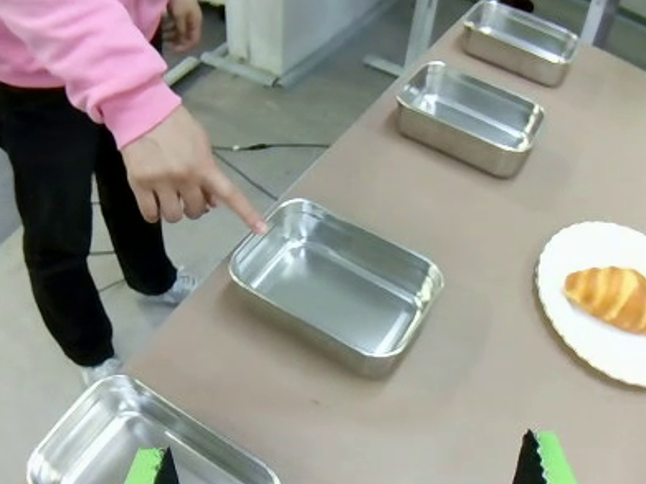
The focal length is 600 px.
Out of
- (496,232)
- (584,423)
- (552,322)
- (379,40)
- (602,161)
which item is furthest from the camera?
(379,40)

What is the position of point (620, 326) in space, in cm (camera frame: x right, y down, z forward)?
(32.1, 8.5, 58.9)

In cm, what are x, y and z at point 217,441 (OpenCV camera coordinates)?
(-8.3, 15.7, 44.9)

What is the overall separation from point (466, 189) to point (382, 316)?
227 mm

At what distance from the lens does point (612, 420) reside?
530mm

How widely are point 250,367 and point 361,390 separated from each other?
4.16 inches

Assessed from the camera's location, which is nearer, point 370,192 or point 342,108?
point 370,192

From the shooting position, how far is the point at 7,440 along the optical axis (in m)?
1.376

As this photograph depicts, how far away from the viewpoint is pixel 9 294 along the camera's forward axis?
1665 mm

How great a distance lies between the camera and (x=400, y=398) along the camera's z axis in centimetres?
53.7

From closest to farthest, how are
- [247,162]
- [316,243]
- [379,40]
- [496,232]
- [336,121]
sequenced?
[316,243] < [496,232] < [247,162] < [336,121] < [379,40]

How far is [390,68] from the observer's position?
2442 millimetres

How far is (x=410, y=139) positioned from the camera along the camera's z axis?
0.784 m

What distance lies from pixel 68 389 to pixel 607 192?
1.383 metres

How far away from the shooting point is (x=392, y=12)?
9.446ft

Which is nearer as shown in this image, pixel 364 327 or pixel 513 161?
pixel 364 327

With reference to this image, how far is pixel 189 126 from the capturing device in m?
0.575

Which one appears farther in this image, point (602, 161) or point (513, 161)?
point (602, 161)

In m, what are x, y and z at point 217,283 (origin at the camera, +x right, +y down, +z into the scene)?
(-0.109, 0.042, 0.609)

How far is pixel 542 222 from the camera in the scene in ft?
2.296

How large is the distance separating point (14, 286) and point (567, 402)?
1.653m

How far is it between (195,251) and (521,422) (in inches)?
55.41

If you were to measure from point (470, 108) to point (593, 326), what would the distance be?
370 millimetres
